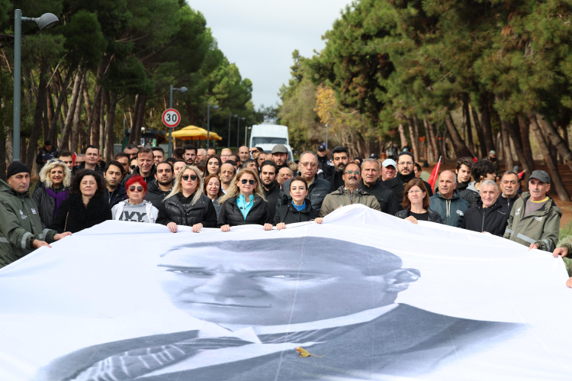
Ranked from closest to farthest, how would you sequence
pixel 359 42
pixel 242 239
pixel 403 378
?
1. pixel 403 378
2. pixel 242 239
3. pixel 359 42

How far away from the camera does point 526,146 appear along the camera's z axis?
79.7 feet

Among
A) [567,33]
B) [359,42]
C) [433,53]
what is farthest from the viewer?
[359,42]

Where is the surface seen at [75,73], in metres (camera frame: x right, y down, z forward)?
(-10.78, -5.99, 30.62)

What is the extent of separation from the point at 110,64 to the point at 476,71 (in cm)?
1805

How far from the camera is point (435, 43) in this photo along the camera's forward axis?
23.1 metres

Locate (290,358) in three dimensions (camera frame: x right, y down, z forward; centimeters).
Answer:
(3, 111, 395)

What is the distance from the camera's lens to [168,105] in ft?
198

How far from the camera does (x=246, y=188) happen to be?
632 cm

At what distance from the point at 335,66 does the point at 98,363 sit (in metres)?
43.0

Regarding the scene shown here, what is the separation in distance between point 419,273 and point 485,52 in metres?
14.9

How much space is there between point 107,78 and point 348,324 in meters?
27.3

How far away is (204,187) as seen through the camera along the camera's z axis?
7.44m

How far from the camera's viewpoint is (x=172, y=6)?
3209cm

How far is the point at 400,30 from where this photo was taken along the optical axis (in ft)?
84.4

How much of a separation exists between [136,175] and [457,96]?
20486 millimetres

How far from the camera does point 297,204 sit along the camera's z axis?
6379 millimetres

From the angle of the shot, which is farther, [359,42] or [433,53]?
[359,42]

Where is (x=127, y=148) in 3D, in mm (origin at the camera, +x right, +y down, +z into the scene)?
(-2856, -757, 10773)

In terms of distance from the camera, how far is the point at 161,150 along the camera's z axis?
31.7 ft

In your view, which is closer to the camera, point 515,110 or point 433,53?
point 515,110

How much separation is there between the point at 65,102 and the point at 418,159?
2547 centimetres

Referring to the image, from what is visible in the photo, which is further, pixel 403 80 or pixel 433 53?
pixel 403 80
